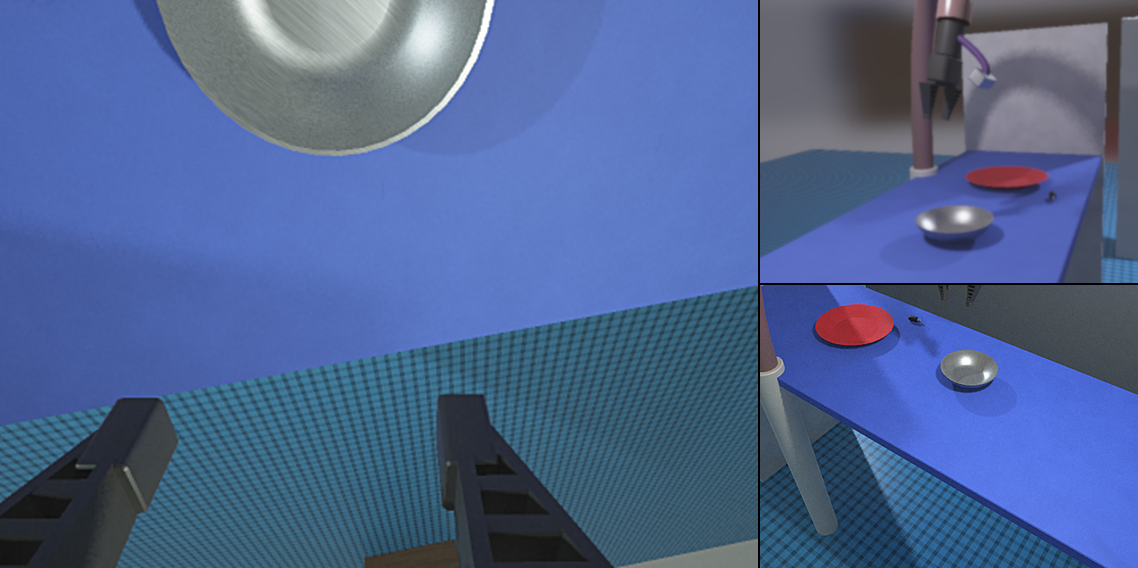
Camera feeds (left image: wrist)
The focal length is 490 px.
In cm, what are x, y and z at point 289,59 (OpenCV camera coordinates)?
(-4.9, -12.3, 26.9)

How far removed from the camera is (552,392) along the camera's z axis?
2.061 meters

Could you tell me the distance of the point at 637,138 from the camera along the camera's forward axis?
0.336m

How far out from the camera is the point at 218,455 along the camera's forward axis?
2036 millimetres

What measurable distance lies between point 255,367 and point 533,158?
29.2 centimetres

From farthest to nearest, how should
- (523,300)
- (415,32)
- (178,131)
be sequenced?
(523,300), (178,131), (415,32)

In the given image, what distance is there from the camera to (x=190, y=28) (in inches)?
9.14

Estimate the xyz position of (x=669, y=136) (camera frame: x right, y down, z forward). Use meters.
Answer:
(0.203, -0.103, 0.338)

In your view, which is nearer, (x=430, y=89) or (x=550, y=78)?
(x=430, y=89)

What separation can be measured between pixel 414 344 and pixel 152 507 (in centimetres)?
229.3

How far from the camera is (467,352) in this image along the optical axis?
180.3 cm

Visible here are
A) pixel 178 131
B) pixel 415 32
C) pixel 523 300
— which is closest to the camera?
pixel 415 32

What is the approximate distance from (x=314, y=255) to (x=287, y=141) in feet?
0.377

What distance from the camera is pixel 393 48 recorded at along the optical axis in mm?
270

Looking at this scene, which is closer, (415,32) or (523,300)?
(415,32)

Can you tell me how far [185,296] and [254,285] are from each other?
5.2 cm

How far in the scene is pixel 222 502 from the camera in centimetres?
229.9

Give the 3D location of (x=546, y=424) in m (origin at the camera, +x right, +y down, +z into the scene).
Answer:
(0.774, 0.646, 2.232)

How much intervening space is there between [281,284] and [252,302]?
0.030 m

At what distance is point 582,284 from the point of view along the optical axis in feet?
1.398

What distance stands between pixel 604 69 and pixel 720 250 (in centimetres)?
22.5

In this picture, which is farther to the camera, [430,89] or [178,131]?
[178,131]

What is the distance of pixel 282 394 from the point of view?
5.986 ft
